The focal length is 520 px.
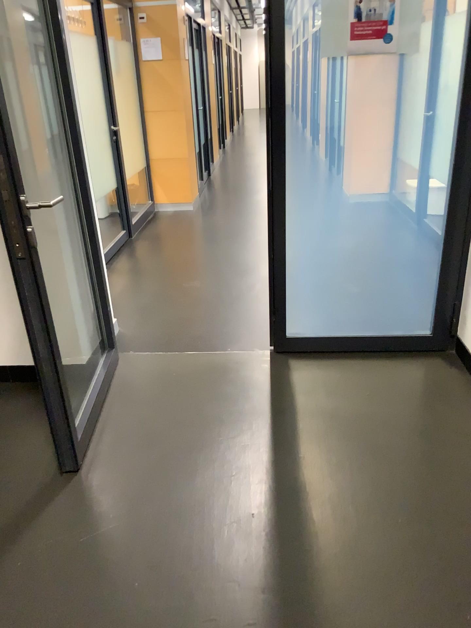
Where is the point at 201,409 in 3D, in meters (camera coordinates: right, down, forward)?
(-0.15, 0.47, 2.39)

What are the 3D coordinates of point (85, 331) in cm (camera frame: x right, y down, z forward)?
(-77, 12, 269)

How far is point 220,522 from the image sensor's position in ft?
5.81

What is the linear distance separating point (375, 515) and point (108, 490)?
3.16ft

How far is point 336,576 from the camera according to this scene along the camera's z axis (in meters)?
1.57

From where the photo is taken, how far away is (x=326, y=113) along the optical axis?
2.33 metres

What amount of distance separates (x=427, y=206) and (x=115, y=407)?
174 cm

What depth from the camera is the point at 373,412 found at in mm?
2316

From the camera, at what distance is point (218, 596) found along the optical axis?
59.9 inches

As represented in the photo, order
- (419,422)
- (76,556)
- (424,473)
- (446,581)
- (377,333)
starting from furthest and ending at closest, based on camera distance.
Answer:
(377,333) > (419,422) > (424,473) > (76,556) > (446,581)

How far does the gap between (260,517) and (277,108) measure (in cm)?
170

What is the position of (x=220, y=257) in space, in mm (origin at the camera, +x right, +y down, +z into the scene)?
(-115, -416, 4363)

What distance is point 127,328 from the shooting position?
316cm

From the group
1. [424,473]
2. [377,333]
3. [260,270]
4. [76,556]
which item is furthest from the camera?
[260,270]

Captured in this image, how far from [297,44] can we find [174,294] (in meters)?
1.90

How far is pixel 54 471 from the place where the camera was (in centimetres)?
202

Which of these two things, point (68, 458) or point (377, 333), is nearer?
point (68, 458)

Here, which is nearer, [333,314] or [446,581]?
[446,581]

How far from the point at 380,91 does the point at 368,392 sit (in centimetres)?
136

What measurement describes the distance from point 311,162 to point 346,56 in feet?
1.50

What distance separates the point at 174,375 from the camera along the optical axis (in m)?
2.67

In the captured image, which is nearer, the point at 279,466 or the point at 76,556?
the point at 76,556

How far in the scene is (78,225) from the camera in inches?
95.7
